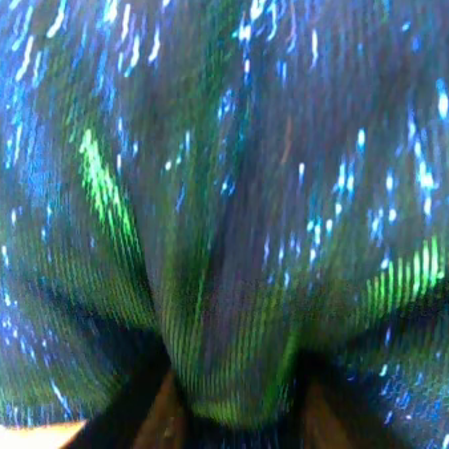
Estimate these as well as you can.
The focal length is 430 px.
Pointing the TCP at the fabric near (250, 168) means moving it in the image up.
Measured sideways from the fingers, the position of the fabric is 0.003 m right.
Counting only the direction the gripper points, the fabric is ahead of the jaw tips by 0.009 m.
